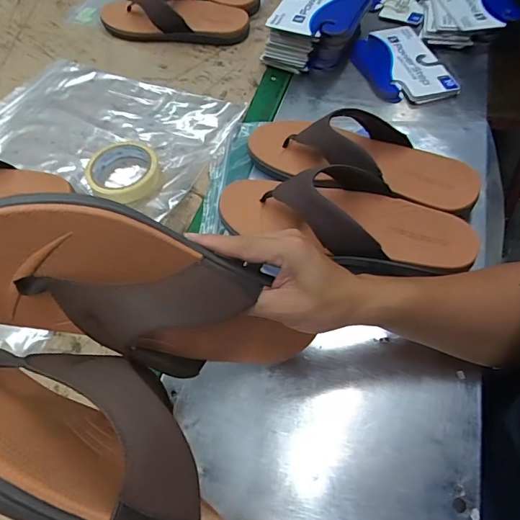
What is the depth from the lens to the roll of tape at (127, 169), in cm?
56.2
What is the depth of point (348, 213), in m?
0.43
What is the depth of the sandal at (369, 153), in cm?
51.6
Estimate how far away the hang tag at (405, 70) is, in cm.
66.6
